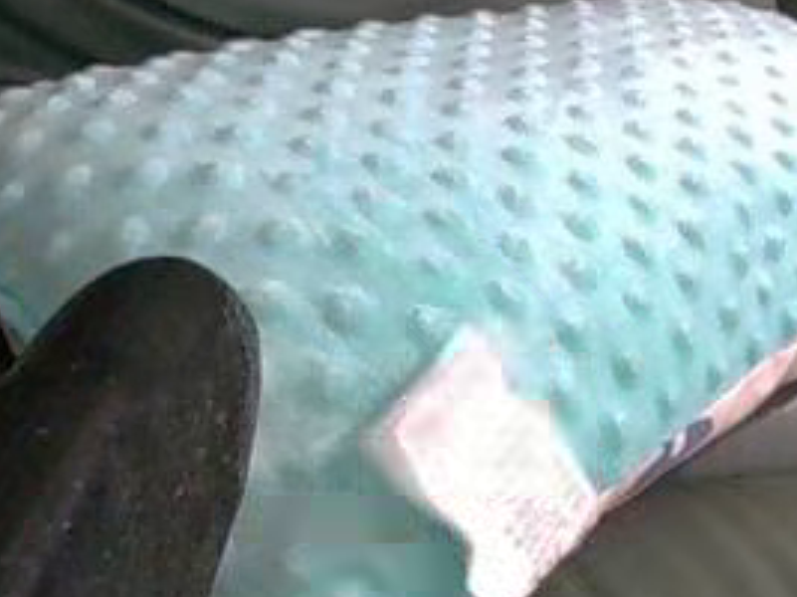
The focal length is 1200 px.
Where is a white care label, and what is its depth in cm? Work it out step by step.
Location: (479, 452)
Edge pixels: (424, 377), (551, 565)
Apparent span = √((551 − 424)² + (565 − 377)²) = 227 px
True span ≈ 5.3 cm
Distance from the camera = focal length × true span / apparent span = 1200 × 5.3 / 227 = 28.0 cm
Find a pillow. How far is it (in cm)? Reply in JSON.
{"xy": [532, 243], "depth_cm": 33.1}
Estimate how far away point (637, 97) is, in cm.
41.7
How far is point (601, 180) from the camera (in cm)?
36.7
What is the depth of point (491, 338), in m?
0.299
